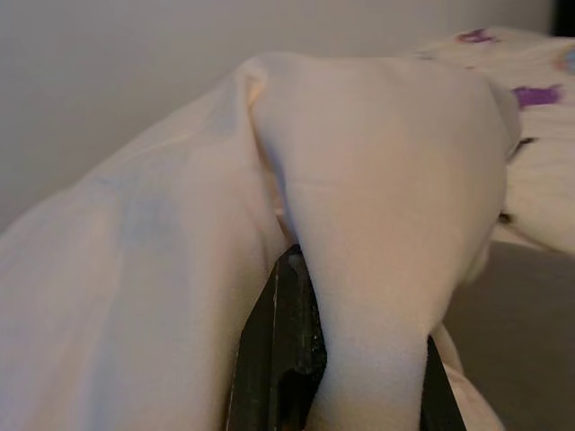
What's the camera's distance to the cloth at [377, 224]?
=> 0.078 m
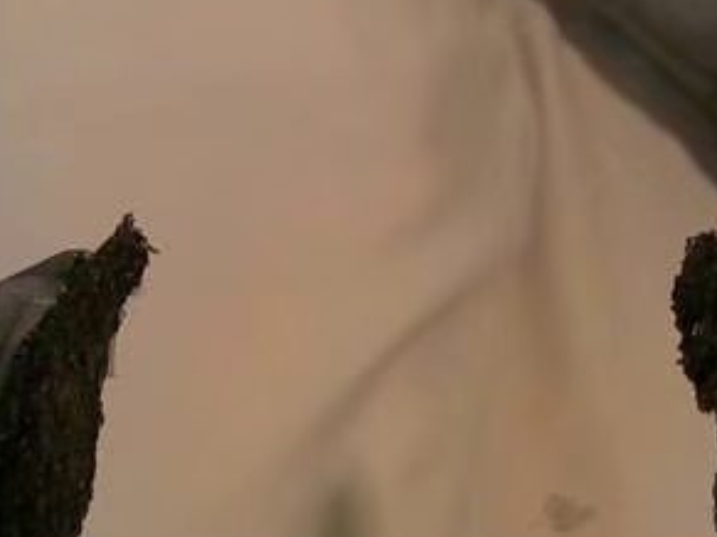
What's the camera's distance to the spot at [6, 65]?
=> 0.248 m
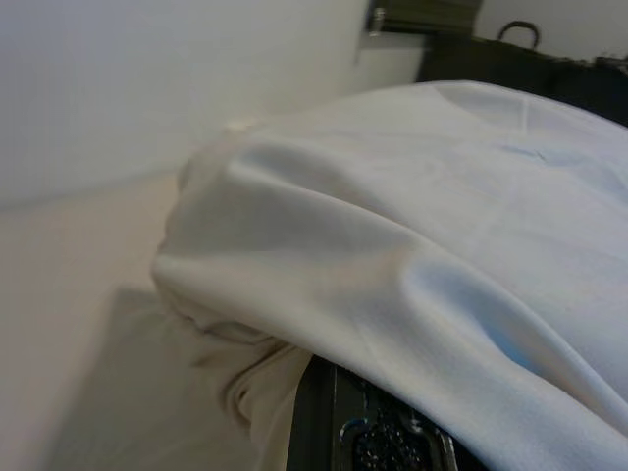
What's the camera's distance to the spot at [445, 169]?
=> 0.119 m
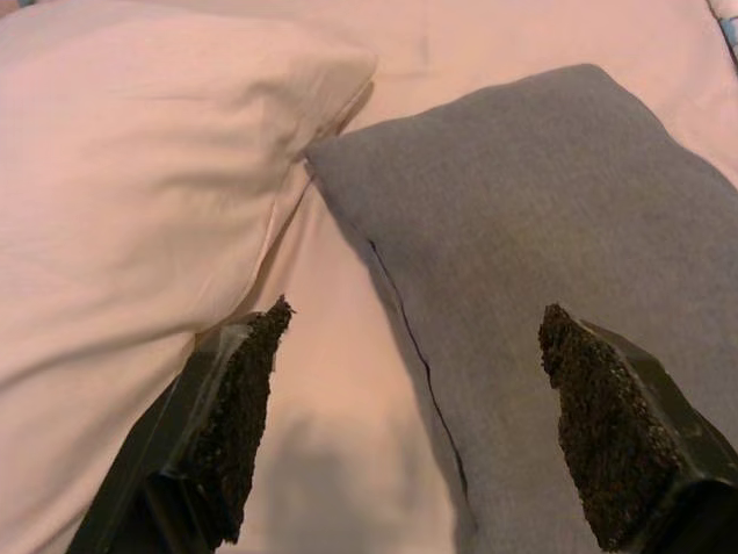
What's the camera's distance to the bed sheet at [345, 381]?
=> 0.357 m
